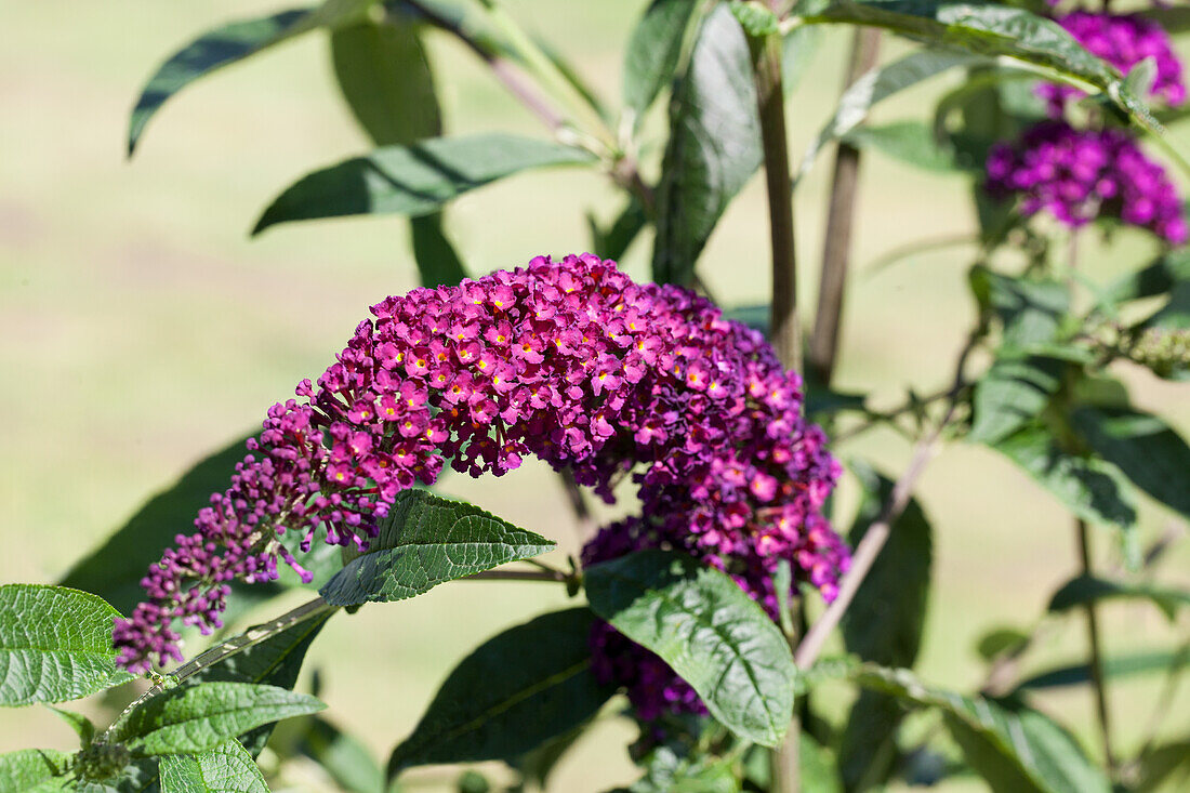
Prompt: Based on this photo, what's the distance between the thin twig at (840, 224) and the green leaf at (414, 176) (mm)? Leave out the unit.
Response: 149

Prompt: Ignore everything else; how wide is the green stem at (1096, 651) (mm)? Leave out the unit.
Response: 4

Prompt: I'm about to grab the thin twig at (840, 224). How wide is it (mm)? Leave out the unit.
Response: 7

